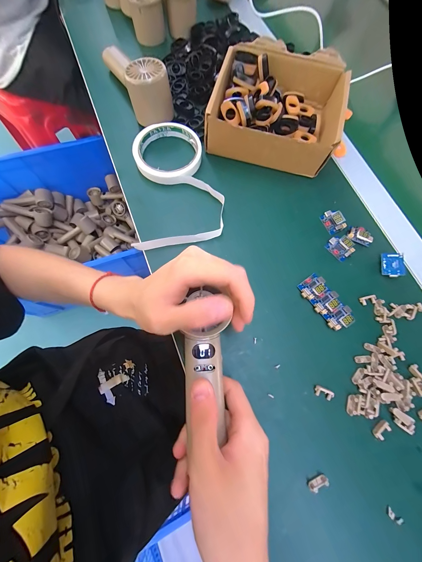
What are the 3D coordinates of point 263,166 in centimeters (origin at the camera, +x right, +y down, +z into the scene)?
(7.5, -16.3, 31.9)

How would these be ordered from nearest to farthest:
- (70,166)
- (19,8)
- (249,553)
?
(249,553) < (19,8) < (70,166)

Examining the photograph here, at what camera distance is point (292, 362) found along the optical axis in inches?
9.66

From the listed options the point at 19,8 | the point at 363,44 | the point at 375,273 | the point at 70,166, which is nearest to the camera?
the point at 375,273

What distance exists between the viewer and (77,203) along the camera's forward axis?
0.94 metres

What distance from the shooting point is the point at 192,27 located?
37.6 centimetres

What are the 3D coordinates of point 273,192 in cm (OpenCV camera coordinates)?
(8.6, -12.3, 31.1)

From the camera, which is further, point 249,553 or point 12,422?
point 12,422

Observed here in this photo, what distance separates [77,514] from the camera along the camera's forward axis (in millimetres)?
267

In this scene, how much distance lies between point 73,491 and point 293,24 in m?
0.72

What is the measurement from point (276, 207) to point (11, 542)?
41.3 centimetres

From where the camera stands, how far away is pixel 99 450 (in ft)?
0.98

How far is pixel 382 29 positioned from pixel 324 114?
119.6 centimetres

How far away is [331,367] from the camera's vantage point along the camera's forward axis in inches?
9.59

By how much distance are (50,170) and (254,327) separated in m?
0.96

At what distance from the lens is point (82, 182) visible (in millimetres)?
896

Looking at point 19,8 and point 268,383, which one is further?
point 19,8

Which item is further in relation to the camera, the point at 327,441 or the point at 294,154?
the point at 294,154

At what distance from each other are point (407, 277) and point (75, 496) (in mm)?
487

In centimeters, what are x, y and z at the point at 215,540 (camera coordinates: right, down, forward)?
(0.3, 16.1, 13.8)

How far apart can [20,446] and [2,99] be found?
37.00 inches

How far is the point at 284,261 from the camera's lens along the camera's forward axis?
282mm

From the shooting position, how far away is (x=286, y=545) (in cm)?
20.1
